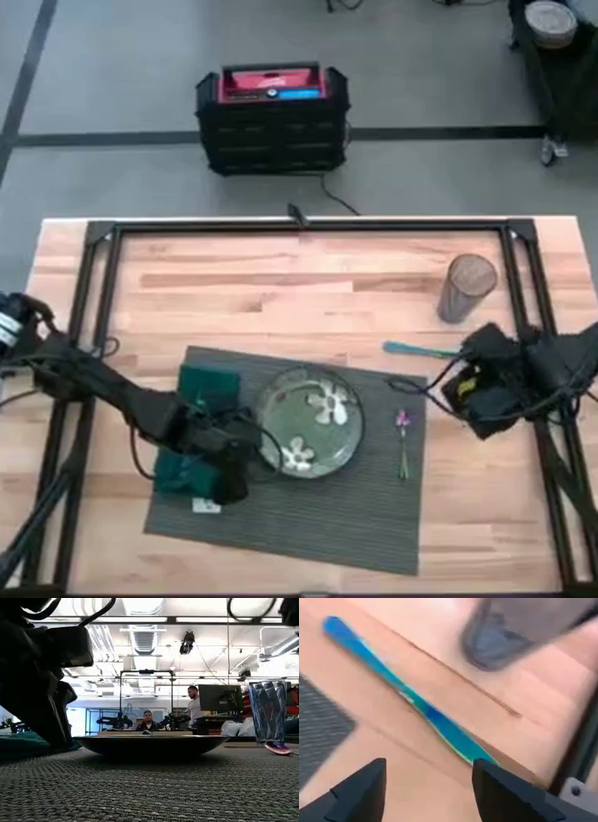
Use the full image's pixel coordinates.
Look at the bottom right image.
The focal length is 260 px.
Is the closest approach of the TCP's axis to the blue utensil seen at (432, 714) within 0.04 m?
Yep
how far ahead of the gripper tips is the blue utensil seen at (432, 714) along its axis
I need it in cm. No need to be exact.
15
